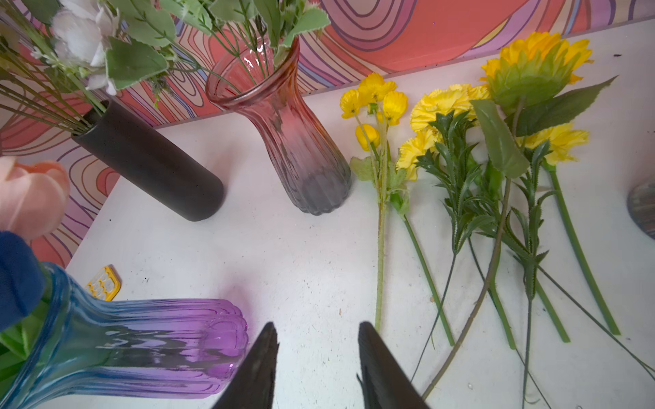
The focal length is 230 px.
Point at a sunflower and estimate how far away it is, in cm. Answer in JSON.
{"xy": [531, 60], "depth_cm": 23.4}
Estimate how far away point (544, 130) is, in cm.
24.4
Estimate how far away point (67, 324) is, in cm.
15.2
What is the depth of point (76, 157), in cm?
62.3
